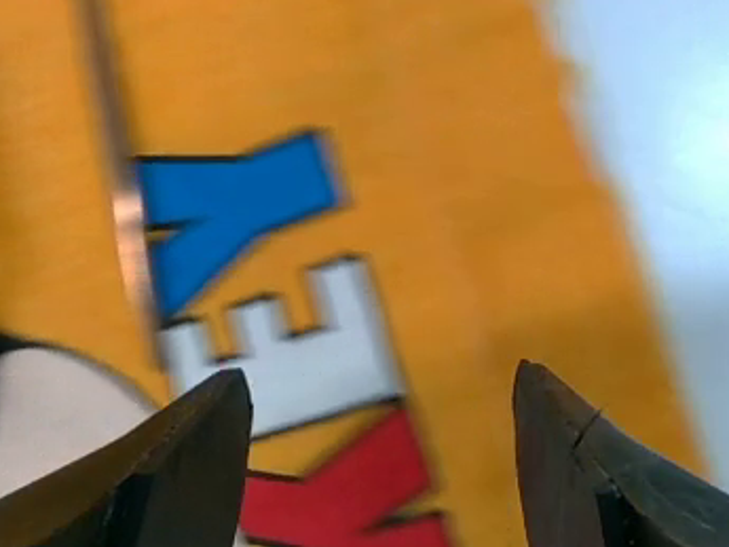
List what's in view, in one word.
Letters
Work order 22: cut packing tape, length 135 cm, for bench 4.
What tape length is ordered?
The work order asks for 135 cm of tape.
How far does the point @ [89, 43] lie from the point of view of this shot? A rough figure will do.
About 273 millimetres.
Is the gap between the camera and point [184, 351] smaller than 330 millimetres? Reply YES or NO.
YES.
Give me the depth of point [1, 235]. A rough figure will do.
About 286 millimetres.
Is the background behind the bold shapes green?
No, the background behind them is orange.
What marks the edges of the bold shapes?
Some of their edges have thick dark lines.
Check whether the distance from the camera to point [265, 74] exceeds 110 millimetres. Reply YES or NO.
YES.
